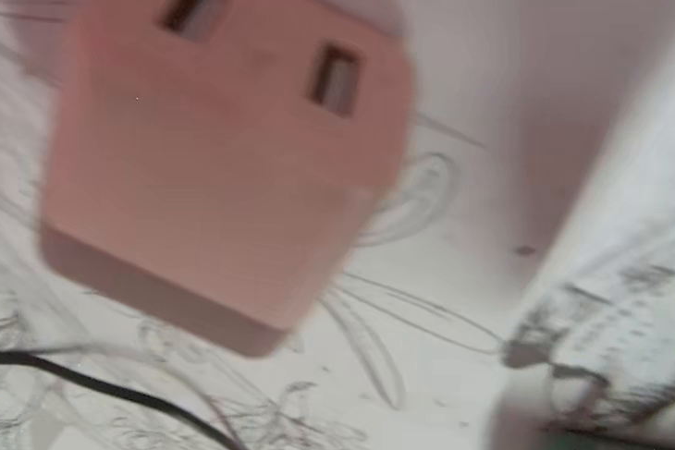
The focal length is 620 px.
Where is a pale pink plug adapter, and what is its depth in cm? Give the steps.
Location: (236, 99)
Endpoints: (63, 74), (367, 219)
Apparent size = √((367 − 63)² + (219 − 74)²) = 337 px
Physical size ≈ 3.8 cm
Depth = focal length × physical size / apparent size = 620 × 3.8 / 337 = 7.0 cm
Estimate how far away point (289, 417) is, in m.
0.172
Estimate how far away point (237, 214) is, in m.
0.078
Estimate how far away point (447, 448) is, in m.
0.161
